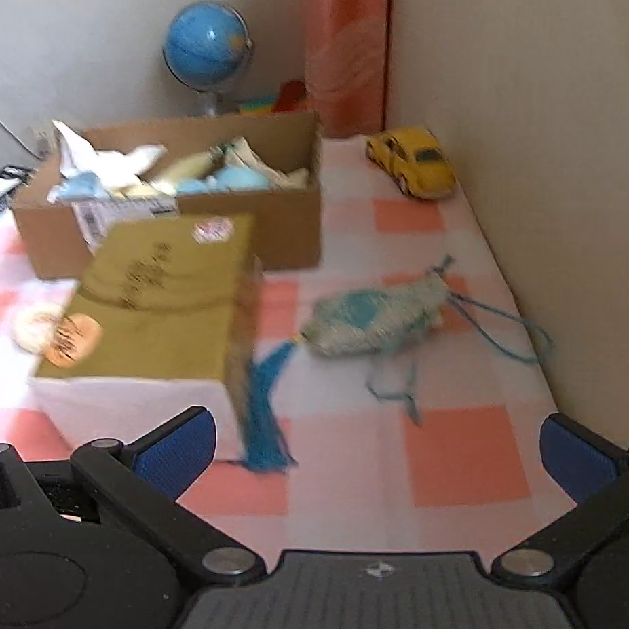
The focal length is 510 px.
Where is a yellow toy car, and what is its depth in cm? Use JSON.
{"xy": [411, 162], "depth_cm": 42.2}
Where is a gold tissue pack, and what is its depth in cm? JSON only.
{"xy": [160, 294], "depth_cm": 22.5}
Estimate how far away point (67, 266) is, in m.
0.319
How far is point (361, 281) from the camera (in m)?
0.336
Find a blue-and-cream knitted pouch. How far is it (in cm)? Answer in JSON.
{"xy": [377, 321], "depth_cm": 27.1}
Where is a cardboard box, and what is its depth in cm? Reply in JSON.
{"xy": [289, 233], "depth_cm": 32.1}
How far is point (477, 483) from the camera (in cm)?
22.0
